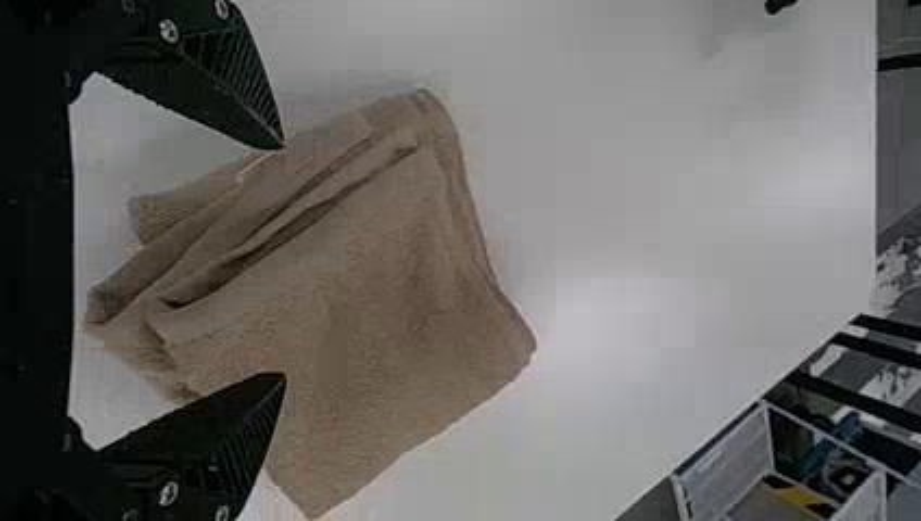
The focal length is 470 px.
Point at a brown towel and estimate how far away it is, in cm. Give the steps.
Position in the image: (309, 274)
Opposite edges: (157, 385), (485, 253)
Span in pixels = √((485 - 157)² + (385 - 253)²) = 354 px
Real span ≈ 20.3 cm
Depth = focal length × real span / span in pixels = 470 × 20.3 / 354 = 27.0 cm
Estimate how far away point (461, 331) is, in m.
0.312
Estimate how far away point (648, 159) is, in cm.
39.3
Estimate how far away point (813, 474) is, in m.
2.092
